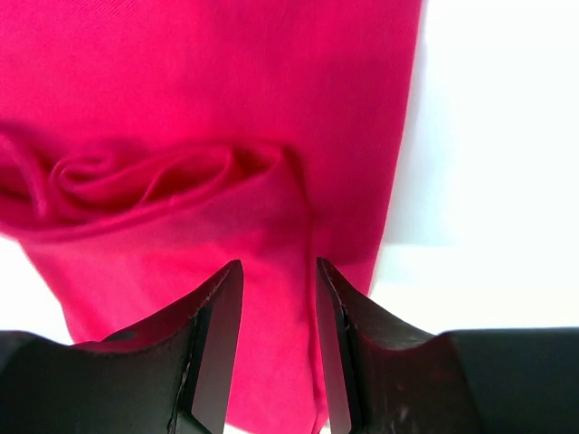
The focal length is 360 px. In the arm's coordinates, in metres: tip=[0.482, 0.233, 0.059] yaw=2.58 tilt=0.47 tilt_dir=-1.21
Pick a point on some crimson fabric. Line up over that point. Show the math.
Crimson fabric: at (184, 136)
Spot straight below the gripper: (286, 254)
Error right in the image ≈ -0.043 m
Error up in the image ≈ 0.048 m
Image right, in the arm's axes = (cos(yaw), sin(yaw)) = (cos(2.58), sin(2.58)) = (-0.846, 0.533)
Image up, in the arm's axes = (-sin(yaw), cos(yaw)) = (-0.533, -0.846)
Move = error right × image right + error up × image up = -0.043 × (-0.846, 0.533) + 0.048 × (-0.533, -0.846) = (0.011, -0.064) m
Target = tip + move = (0.482, 0.233) + (0.011, -0.064) = (0.493, 0.169) m
Distance to move = √(0.011² + (-0.064)²) = 0.065 m
Lined up already (within 0.02 m)? 0.065 ≥ 0.02, so no
